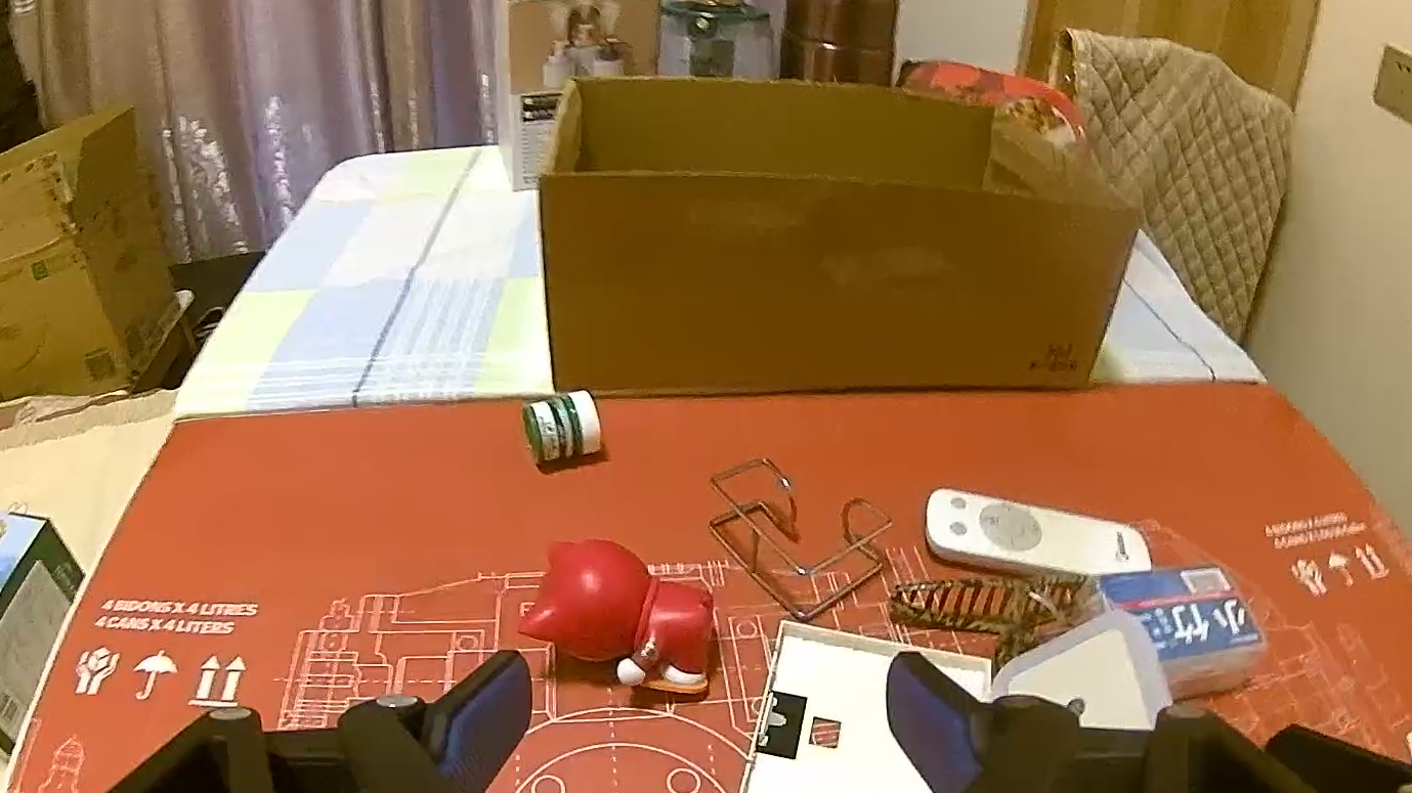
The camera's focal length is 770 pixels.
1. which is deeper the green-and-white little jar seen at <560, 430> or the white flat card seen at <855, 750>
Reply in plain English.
Checking the green-and-white little jar seen at <560, 430> against the white flat card seen at <855, 750>, the farther from the camera turns out to be the green-and-white little jar.
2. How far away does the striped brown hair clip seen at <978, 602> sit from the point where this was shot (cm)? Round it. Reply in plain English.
The estimated depth of the striped brown hair clip seen at <978, 602> from the camera is 32 centimetres.
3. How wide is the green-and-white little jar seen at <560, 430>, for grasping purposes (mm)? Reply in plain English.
The green-and-white little jar seen at <560, 430> is roughly 36 millimetres across.
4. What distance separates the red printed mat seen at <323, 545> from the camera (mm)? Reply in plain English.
From the viewpoint of this photo, the red printed mat seen at <323, 545> is 323 millimetres away.
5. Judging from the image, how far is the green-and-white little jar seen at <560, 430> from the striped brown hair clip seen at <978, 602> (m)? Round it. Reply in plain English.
A straight line from the green-and-white little jar seen at <560, 430> to the striped brown hair clip seen at <978, 602> would be 0.21 metres long.
